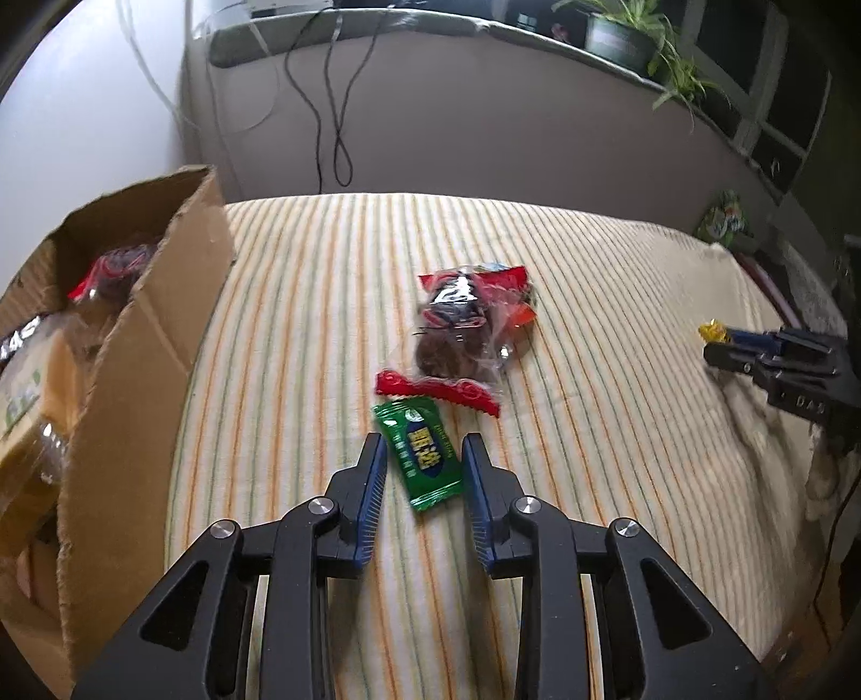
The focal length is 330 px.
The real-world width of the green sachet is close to 2.1 cm.
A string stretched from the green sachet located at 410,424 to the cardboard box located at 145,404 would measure 10.3 cm.
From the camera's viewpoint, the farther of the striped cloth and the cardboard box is the striped cloth.
